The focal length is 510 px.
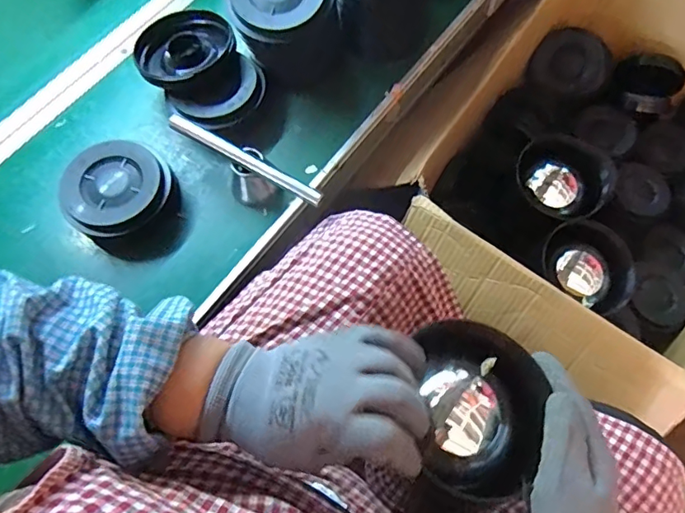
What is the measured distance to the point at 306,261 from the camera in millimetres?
521

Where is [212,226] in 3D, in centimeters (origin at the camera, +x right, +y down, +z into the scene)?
(-15.6, -3.6, 62.6)

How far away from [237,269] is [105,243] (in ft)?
0.489

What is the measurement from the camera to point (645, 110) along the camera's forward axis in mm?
911

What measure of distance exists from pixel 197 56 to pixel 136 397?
1.606 feet

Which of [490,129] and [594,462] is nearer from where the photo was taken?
[594,462]

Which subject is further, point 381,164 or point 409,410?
point 381,164

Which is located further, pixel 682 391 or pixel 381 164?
pixel 381 164

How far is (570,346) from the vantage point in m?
0.612

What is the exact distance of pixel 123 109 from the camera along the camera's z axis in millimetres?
675

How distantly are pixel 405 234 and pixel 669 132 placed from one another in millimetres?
709

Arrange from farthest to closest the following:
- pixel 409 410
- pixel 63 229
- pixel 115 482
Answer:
pixel 63 229 > pixel 409 410 > pixel 115 482

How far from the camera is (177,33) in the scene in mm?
652

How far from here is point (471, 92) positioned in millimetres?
730

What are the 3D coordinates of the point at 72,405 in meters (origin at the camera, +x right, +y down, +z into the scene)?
(-0.157, 0.087, 0.312)

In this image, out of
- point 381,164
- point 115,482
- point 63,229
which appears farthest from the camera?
point 381,164

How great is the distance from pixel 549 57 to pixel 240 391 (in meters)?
0.853

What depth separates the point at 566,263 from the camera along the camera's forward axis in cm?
68.4

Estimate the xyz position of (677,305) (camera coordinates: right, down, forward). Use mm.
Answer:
(564, 83, 813)

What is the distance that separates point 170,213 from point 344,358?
374mm

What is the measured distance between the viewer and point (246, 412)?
12.31 inches

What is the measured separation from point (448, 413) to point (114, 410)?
22.8 centimetres

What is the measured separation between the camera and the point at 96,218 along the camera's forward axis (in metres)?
0.587
